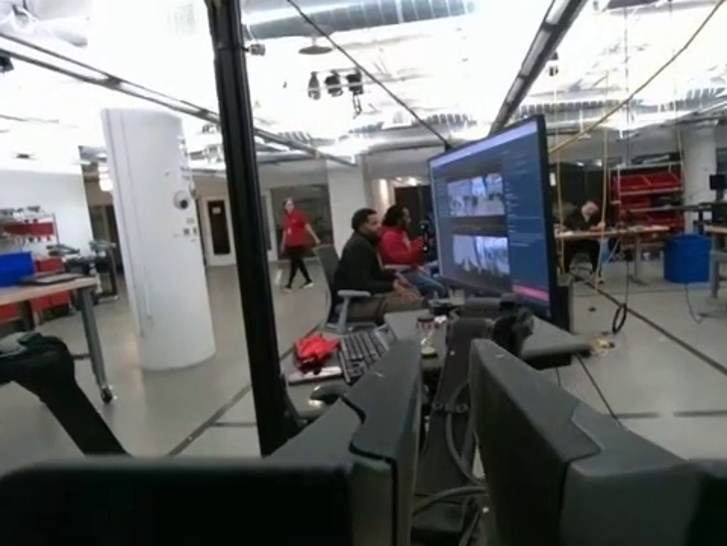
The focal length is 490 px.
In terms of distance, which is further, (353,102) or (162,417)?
(353,102)

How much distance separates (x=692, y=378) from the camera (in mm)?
3417

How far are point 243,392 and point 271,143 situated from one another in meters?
3.109

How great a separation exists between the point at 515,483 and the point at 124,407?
432.5 centimetres

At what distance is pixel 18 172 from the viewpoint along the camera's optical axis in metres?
5.481

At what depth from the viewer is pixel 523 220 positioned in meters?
1.087

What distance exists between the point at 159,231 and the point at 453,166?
3.493m

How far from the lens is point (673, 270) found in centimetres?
591.0

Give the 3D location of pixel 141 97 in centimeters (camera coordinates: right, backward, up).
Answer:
(-171.0, -393.6, 135.6)

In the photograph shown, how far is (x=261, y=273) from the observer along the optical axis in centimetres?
71.9

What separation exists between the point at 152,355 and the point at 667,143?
19.588 feet

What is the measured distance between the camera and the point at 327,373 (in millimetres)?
1382

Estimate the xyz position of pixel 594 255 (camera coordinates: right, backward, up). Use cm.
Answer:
(282.6, -582.2, 21.3)

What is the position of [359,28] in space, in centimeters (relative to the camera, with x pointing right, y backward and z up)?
(-2.0, -344.6, 170.8)

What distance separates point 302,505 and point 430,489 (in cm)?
42.1

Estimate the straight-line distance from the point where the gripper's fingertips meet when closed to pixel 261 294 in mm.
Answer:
635

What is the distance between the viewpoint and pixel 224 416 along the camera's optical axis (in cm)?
352.1

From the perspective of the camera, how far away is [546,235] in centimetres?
101.5

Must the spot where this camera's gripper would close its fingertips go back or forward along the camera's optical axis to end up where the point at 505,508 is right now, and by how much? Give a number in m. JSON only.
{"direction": "back", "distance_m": 0.028}

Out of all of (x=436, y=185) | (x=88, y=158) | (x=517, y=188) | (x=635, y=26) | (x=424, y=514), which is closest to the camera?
(x=424, y=514)

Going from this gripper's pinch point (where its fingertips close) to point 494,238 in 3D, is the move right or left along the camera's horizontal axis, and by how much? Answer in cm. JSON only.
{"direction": "right", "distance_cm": 31.9}

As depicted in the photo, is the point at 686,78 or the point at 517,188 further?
the point at 686,78

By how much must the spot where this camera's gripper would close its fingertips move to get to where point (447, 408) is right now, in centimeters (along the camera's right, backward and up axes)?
(6.1, -35.1, -10.9)

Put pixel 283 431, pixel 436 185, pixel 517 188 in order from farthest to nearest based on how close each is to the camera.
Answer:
pixel 436 185 > pixel 517 188 > pixel 283 431

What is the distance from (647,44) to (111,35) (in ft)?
15.224

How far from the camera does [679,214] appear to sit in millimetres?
5669
